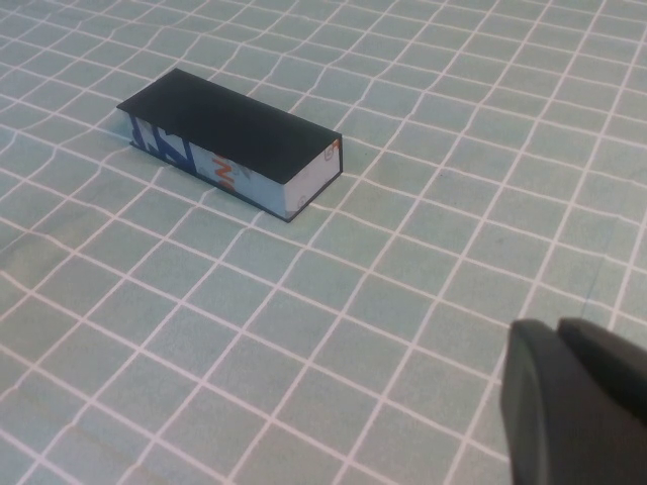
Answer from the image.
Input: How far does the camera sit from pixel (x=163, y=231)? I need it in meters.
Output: around 0.464 meters
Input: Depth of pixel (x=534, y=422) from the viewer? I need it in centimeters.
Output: around 10.3 centimeters
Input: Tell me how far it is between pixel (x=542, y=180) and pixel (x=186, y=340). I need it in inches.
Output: around 11.4 inches
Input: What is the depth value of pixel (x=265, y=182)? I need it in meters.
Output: around 0.445 meters
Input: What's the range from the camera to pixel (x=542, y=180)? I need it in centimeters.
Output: around 47.3 centimeters
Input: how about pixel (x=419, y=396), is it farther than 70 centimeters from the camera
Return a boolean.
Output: false
